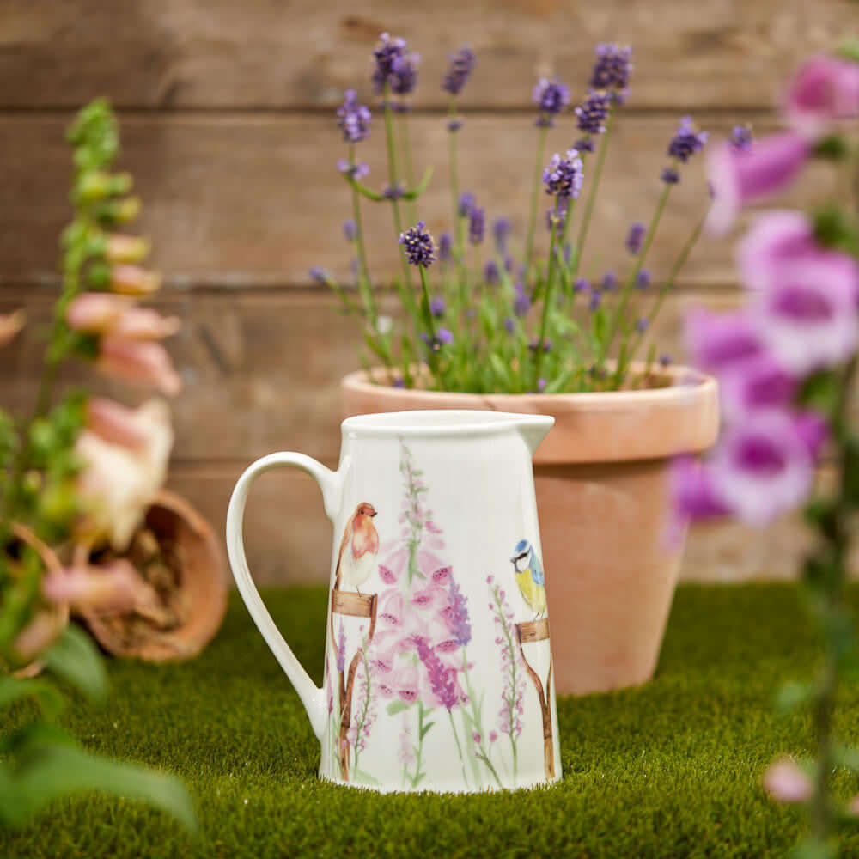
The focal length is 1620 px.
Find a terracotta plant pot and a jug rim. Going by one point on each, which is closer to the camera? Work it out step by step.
Terracotta plant pot: pixel (596, 510), depth ≈ 93.4 cm
Jug rim: pixel (440, 423), depth ≈ 83.2 cm
Comparison: 83.2 < 93.4
Closer: jug rim
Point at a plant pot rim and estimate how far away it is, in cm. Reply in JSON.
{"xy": [578, 414], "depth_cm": 91.4}
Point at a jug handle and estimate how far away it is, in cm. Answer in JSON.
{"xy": [250, 587], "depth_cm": 81.6}
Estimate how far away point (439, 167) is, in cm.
127.5
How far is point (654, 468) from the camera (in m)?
0.947
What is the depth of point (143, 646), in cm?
105.6
